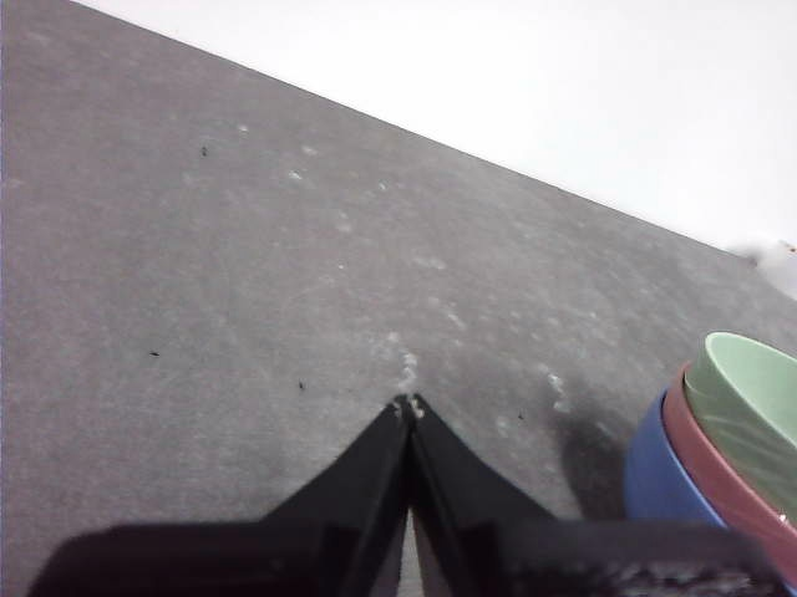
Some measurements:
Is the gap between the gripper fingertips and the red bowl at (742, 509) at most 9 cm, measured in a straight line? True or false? false
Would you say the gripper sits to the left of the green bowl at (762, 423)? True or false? true
